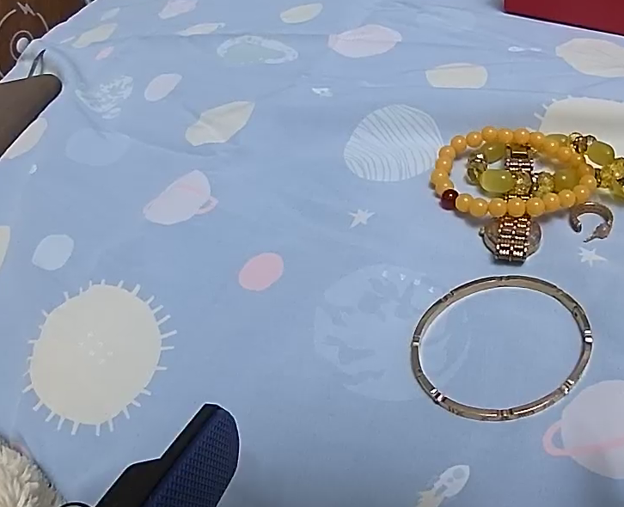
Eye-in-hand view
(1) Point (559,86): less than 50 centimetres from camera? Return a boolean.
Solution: True
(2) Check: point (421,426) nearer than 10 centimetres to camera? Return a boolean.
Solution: False
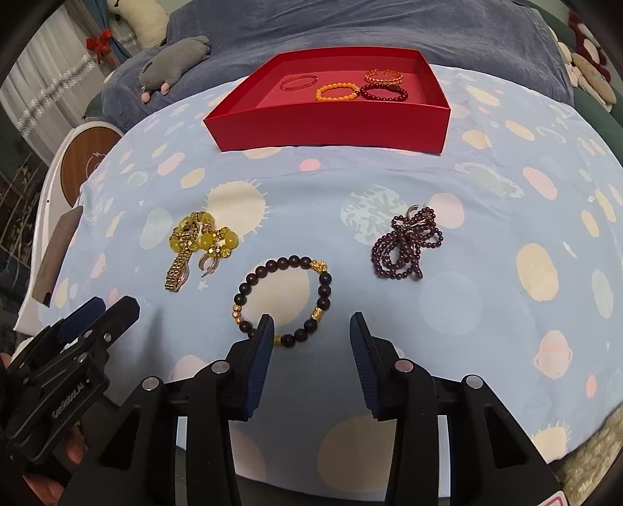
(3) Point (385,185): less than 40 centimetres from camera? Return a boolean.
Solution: True
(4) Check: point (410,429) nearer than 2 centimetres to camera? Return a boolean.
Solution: False
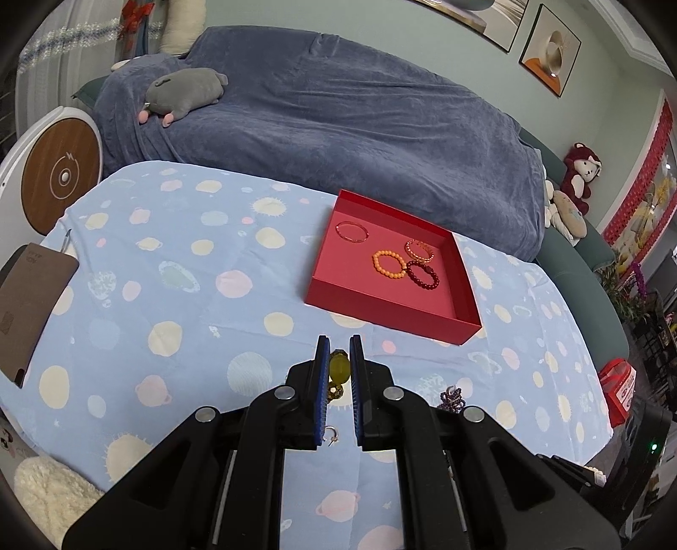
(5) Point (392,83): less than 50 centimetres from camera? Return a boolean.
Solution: False
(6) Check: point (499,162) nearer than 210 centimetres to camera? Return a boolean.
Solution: True
